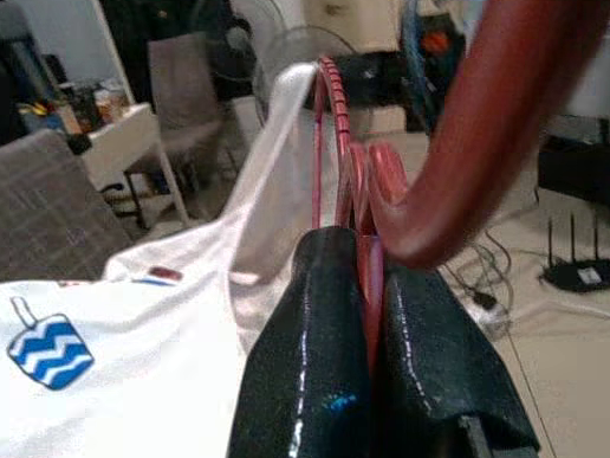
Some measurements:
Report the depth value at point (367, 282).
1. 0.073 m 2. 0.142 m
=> 1
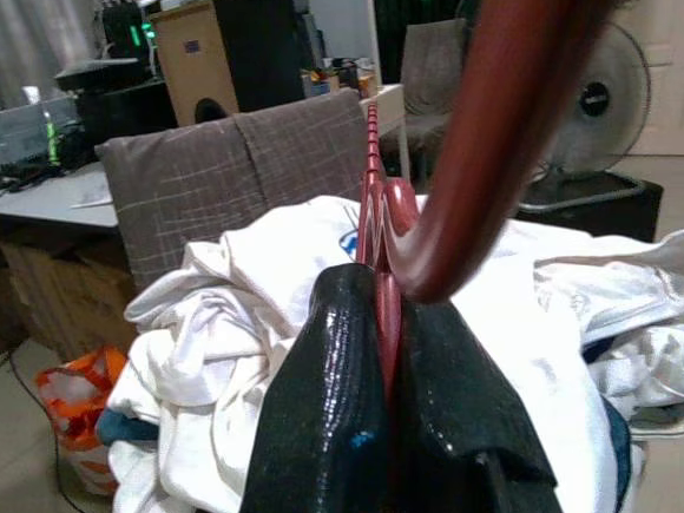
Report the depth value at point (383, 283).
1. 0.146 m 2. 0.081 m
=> 2
